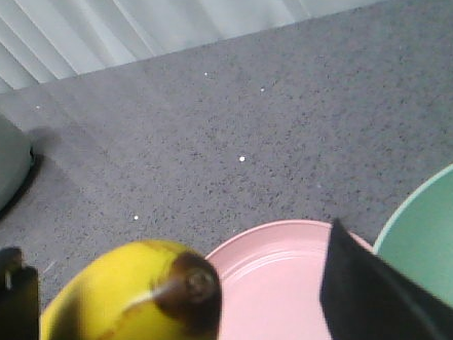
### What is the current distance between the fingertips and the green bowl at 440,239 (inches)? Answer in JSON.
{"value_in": 9.4}

